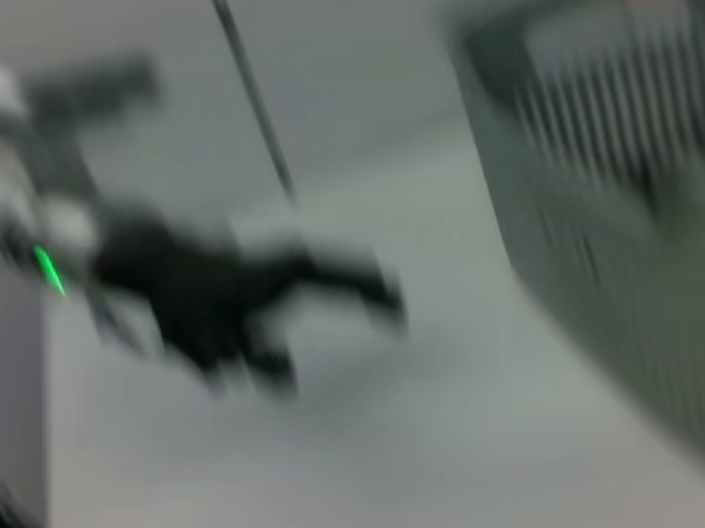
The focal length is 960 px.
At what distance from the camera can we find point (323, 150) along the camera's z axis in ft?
2.992

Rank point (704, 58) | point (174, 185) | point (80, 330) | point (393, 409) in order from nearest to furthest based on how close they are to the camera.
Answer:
point (393, 409), point (704, 58), point (80, 330), point (174, 185)

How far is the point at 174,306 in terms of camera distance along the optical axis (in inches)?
19.98

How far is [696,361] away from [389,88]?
0.526m

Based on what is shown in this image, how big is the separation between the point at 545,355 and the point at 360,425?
0.117 m

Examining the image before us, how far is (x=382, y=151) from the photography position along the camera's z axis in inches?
35.51

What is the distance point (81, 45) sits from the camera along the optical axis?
811 mm

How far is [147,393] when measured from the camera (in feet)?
2.195

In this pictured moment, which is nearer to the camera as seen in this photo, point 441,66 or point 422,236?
point 422,236

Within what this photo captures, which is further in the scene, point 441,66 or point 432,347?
point 441,66

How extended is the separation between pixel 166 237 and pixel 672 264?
0.268 meters

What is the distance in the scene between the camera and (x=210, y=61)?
84.4 cm

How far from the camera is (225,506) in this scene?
548mm

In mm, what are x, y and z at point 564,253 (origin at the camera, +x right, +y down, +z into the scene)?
(111, -6, 512)

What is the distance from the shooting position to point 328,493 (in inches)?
20.98

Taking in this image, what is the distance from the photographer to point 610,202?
0.423 meters

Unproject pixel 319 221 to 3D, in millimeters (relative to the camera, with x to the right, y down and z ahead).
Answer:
(-28, -36, 812)

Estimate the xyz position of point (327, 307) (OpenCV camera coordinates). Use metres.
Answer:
(-0.018, 0.031, 0.692)

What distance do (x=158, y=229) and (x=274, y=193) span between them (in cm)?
36.0

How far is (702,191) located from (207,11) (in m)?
0.568

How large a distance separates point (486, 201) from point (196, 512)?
13.45 inches

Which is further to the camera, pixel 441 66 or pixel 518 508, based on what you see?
pixel 441 66

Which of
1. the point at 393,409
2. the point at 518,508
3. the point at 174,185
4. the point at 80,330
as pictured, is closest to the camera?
the point at 518,508
